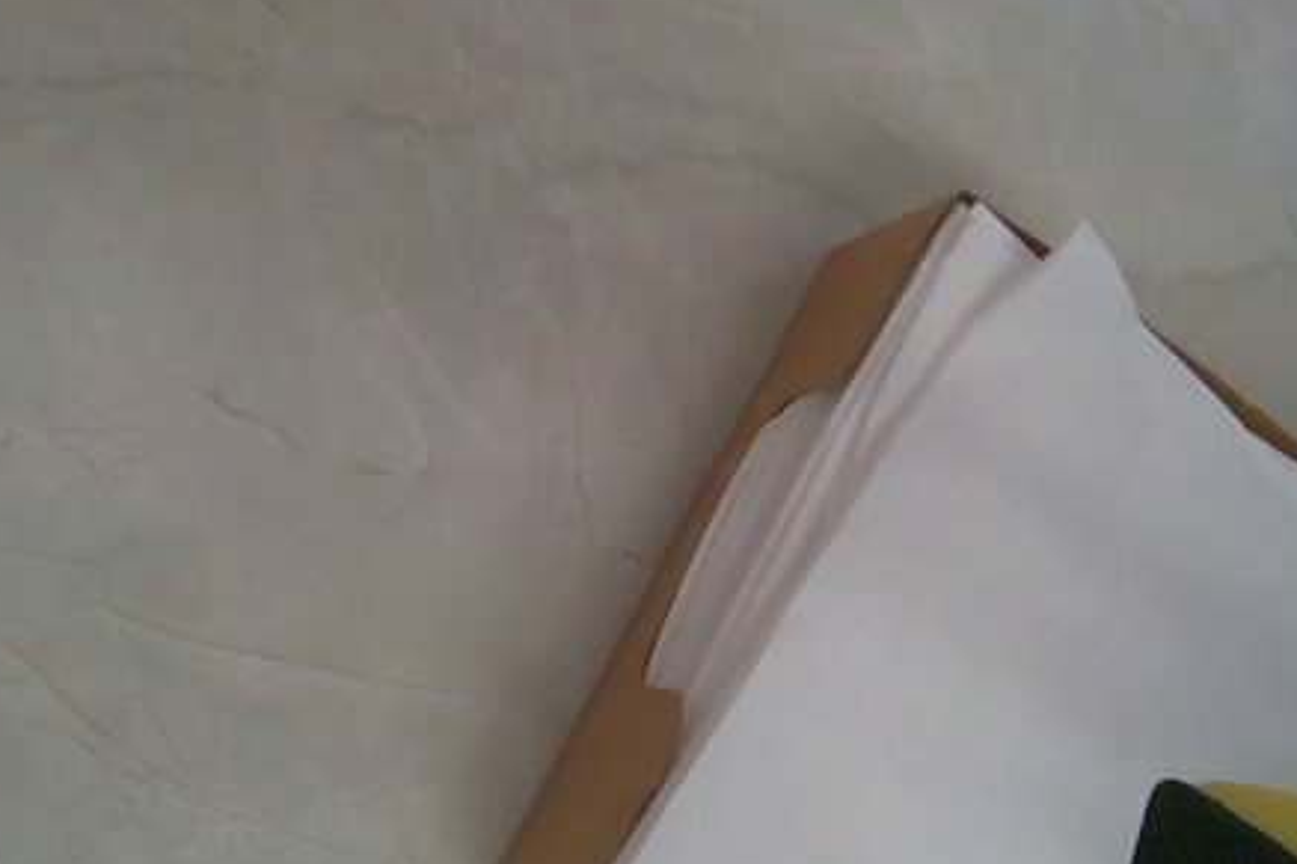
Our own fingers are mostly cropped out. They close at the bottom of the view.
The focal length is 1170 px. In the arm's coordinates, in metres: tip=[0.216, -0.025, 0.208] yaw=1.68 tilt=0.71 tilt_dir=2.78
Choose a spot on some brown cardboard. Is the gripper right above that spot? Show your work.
Brown cardboard: at (618, 752)
Going straight down, the gripper lands at: (257, 695)
Offset right in the image ≈ 0.078 m
Offset up in the image ≈ -0.014 m
Image right, in the arm's axes = (cos(yaw), sin(yaw)) = (cos(1.68), sin(1.68)) = (-0.109, 0.994)
Image up, in the arm's axes = (-sin(yaw), cos(yaw)) = (-0.994, -0.109)
Move = offset right · image right + offset up · image up = 0.078 · (-0.109, 0.994) + (-0.014) · (-0.994, -0.109) = (0.005, 0.079) m
Target = tip + move = (0.216, -0.025) + (0.005, 0.079) = (0.221, 0.054) m
Length of the move = √(0.005² + 0.079²) = 0.079 m
Lined up (within 0.02 m)? 0.079 ≥ 0.02, so no
